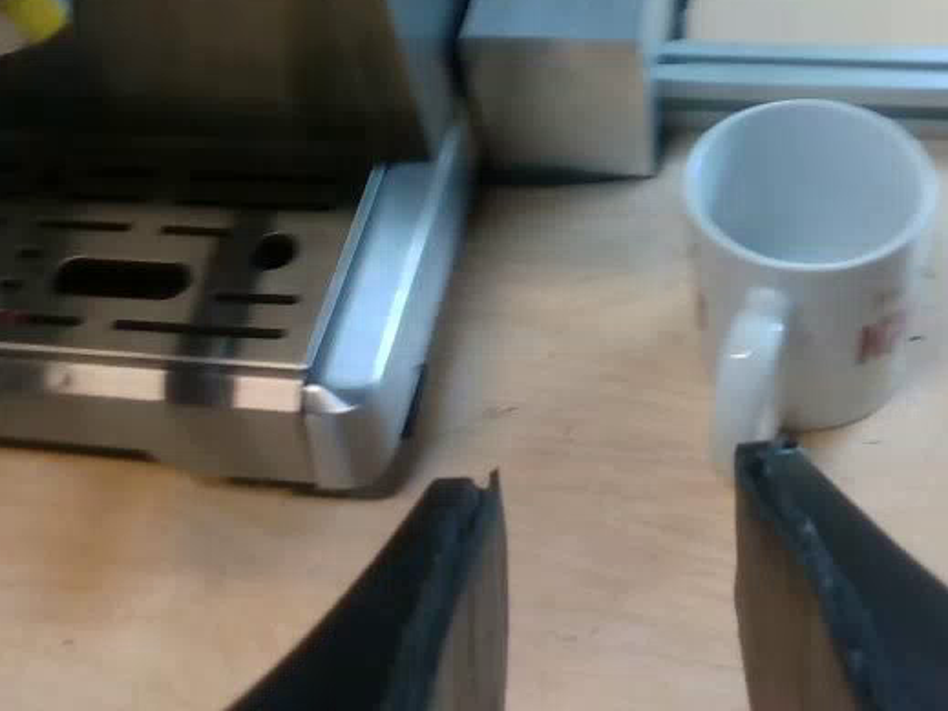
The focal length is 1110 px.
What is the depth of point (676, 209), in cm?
49.9
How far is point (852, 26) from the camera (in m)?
0.57
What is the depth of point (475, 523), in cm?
12.1
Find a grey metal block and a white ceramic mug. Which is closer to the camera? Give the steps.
Grey metal block: at (567, 24), depth: about 46.3 cm
White ceramic mug: at (811, 198), depth: about 42.0 cm
Depths: 42.0 < 46.3
Closer to the camera: white ceramic mug
